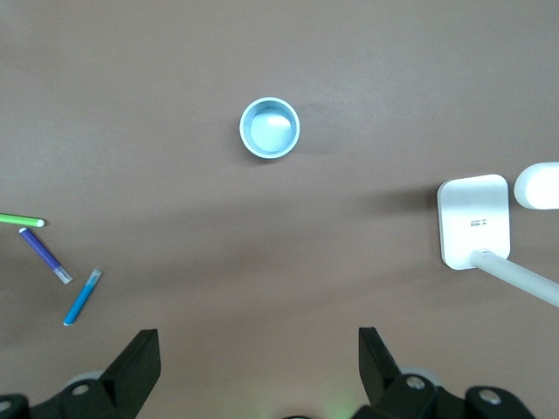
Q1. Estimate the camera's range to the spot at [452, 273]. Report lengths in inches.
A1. ~25.0 in

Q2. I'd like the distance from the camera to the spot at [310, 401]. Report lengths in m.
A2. ~0.694 m

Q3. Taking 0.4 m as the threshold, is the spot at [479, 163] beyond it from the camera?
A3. yes

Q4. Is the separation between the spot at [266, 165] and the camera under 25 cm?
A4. no

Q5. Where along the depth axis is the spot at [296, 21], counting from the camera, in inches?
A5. ~22.2 in

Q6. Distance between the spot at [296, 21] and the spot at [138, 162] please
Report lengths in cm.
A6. ~37.1 cm

